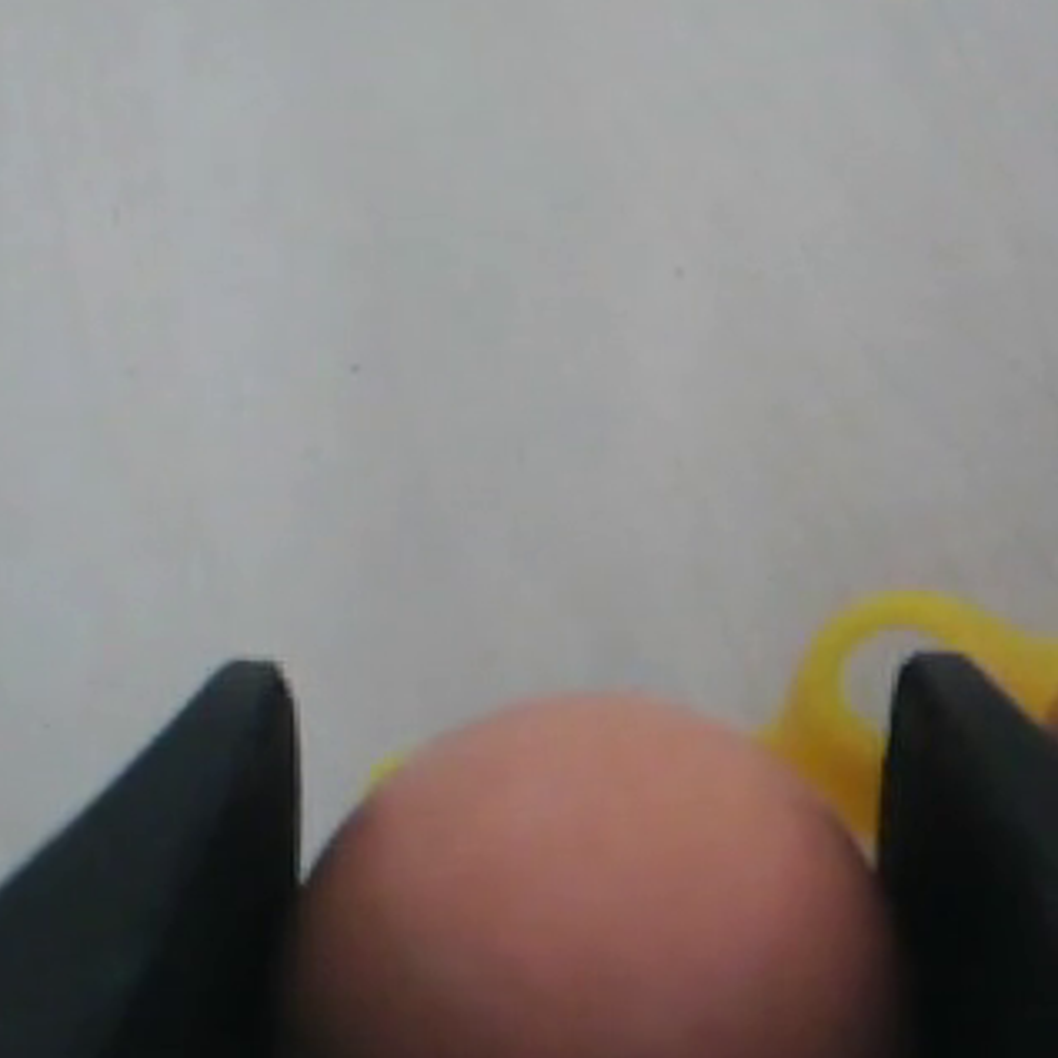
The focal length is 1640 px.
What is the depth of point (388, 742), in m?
0.192
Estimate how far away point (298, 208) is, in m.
0.242
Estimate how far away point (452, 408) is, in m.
0.215
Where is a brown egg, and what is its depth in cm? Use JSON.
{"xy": [592, 969], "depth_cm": 9.0}
